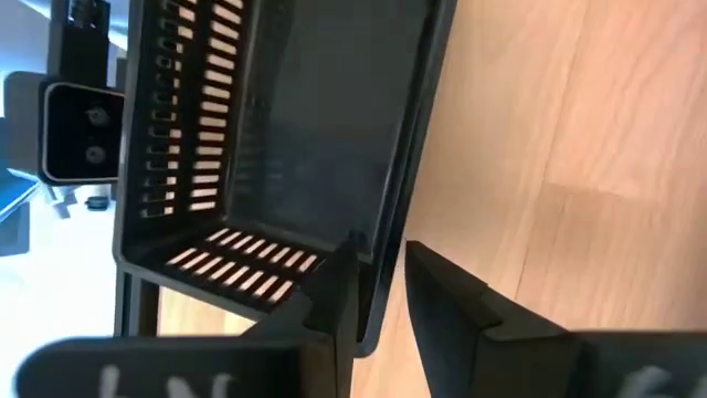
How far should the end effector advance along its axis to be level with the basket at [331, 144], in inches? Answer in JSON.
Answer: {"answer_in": 2.4}
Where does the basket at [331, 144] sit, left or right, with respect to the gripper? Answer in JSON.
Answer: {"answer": "left"}
